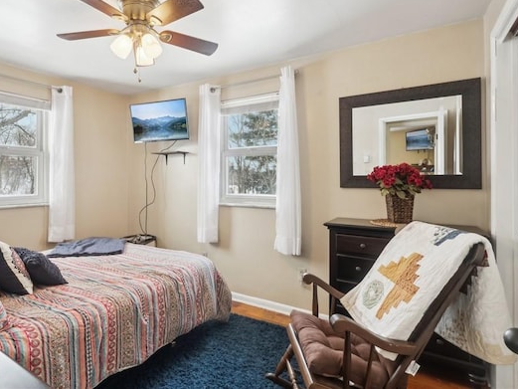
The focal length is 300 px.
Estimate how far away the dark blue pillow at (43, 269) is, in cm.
193.4
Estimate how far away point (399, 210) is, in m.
2.205
